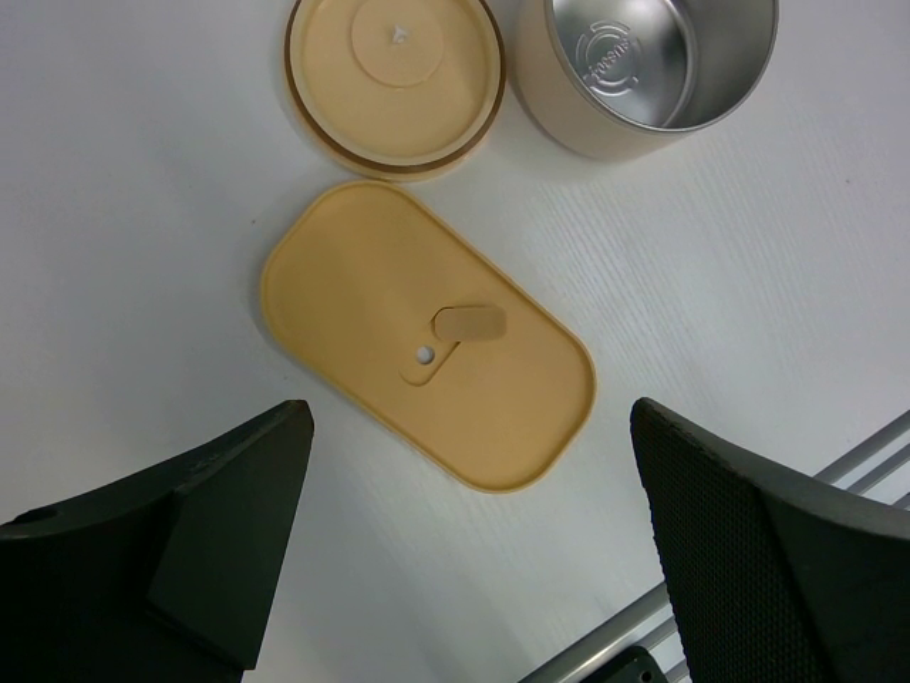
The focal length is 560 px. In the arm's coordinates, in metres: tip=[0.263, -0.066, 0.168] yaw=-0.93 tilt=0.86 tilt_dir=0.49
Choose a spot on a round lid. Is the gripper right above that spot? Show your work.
Round lid: pixel (395, 78)
Where the gripper would land: (418, 372)
Error right in the image ≈ -0.013 m
Error up in the image ≈ 0.150 m
Image right, in the arm's axes = (cos(yaw), sin(yaw)) = (cos(-0.93), sin(-0.93)) = (0.598, -0.802)
Image up, in the arm's axes = (-sin(yaw), cos(yaw)) = (0.802, 0.598)
Move = error right × image right + error up × image up = -0.013 × (0.598, -0.802) + 0.150 × (0.802, 0.598) = (0.113, 0.100) m
Goal = tip + move = (0.263, -0.066) + (0.113, 0.100) = (0.376, 0.034) m
Length of the move = √(0.113² + 0.100²) = 0.151 m
Lined up (within 0.02 m)? 0.151 ≥ 0.02, so no
